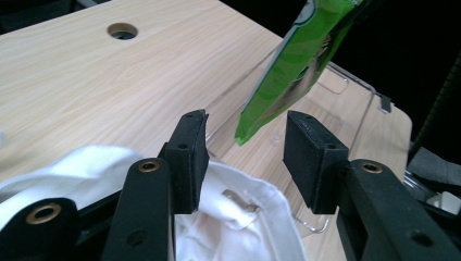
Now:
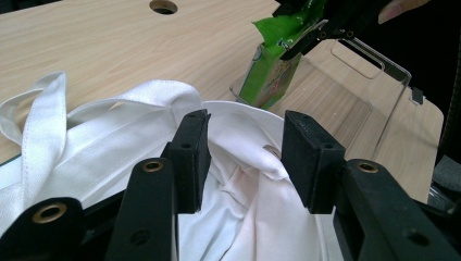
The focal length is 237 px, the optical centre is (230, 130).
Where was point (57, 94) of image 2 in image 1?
out of view
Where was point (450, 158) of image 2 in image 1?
[426, 148]
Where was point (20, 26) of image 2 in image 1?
out of view
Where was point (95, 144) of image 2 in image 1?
hidden
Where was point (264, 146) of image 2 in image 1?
[223, 192]
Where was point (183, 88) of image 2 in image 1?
[120, 154]
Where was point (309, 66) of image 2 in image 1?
hidden
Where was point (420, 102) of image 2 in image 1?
[388, 110]
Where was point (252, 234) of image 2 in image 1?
out of view
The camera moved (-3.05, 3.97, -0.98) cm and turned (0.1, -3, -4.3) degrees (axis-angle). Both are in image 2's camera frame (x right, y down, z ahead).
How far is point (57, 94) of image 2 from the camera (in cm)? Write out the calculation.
Same point in image 1: out of view, so can't triangulate
Estimated depth ≈ 19.1 cm
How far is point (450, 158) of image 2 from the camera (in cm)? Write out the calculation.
Same point in image 1: (426, 148)
Lens distortion: small
Without the rotation = (426, 148) rotated by (-0.1, 3, 4.3) degrees = (446, 165)
Disparity in y = 165 − 158 = 7 px, too small to triangulate
Estimated depth ≈ 120.5 cm
